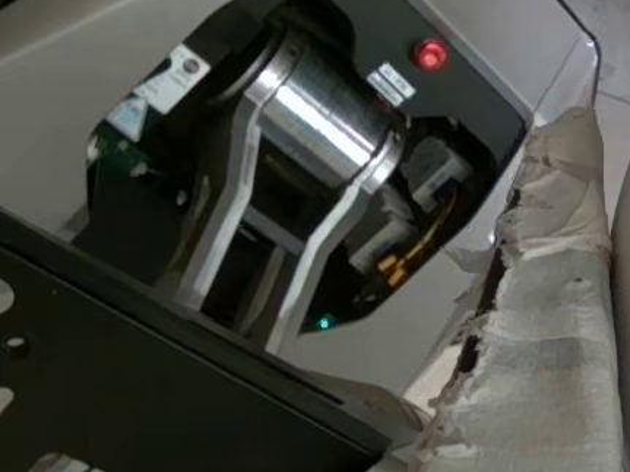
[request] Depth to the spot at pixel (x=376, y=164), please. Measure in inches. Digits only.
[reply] 37.0
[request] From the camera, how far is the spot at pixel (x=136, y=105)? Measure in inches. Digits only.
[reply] 34.5
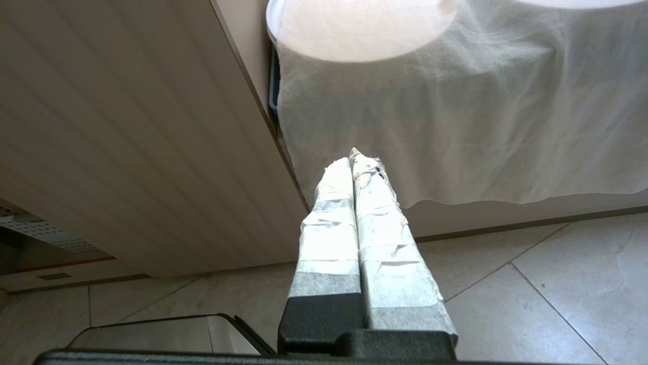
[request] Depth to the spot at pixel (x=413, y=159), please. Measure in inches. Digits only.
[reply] 17.5
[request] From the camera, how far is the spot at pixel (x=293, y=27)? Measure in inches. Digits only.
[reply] 15.8
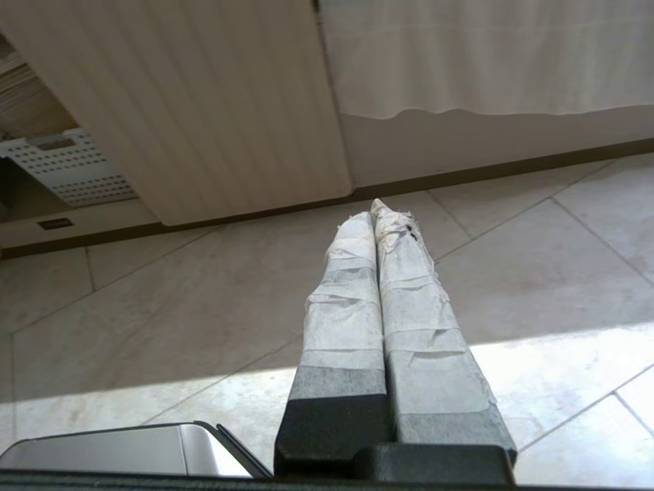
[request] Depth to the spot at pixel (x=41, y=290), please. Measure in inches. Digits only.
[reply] 37.7
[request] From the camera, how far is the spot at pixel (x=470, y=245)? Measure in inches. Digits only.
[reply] 31.3
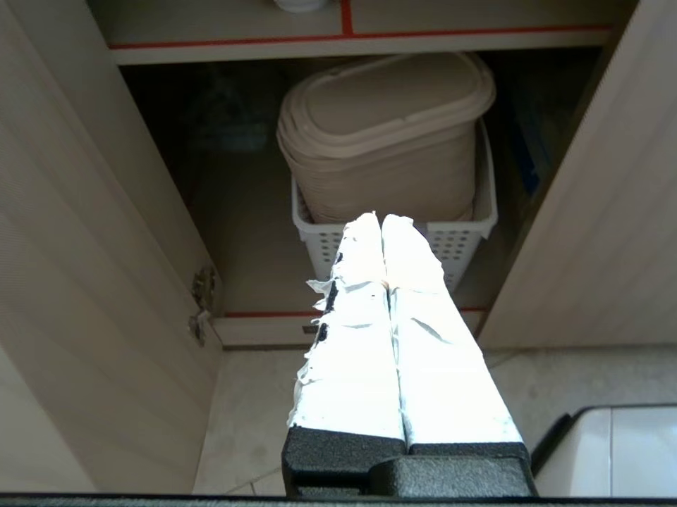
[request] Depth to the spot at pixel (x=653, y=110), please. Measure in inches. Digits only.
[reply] 13.3
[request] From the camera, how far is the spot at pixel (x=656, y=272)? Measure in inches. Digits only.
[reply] 20.9
